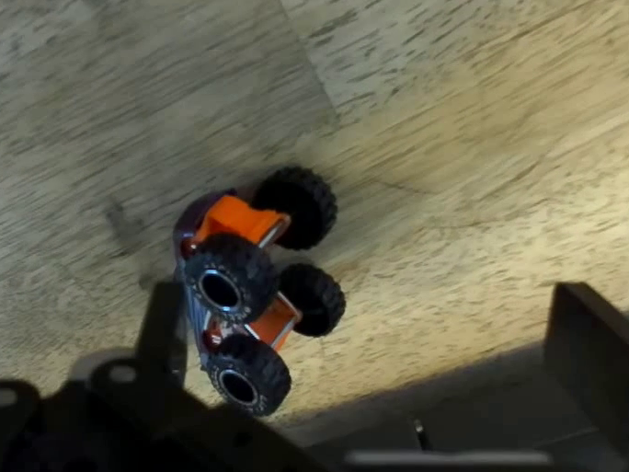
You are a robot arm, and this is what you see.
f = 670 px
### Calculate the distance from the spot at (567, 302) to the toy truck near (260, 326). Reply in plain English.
Measured in 3D, the distance from the spot at (567, 302) to the toy truck near (260, 326) is 98 millimeters.

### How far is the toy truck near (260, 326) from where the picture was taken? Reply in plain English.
The estimated depth of the toy truck near (260, 326) from the camera is 220 millimeters.

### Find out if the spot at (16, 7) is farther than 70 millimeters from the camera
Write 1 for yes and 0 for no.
1

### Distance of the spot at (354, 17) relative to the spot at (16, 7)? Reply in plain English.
The distance from the spot at (16, 7) to the spot at (354, 17) is 98 millimeters.

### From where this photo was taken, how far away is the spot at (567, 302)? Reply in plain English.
The z-distance from the camera to the spot at (567, 302) is 158 millimeters.

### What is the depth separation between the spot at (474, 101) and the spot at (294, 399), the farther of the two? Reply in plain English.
The distance from the camera to the spot at (294, 399) exceeds that to the spot at (474, 101) by 68 millimeters.

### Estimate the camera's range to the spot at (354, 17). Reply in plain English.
The z-distance from the camera to the spot at (354, 17) is 200 millimeters.

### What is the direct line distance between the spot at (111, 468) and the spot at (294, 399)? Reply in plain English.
The direct distance between the spot at (111, 468) and the spot at (294, 399) works out to 181 millimeters.

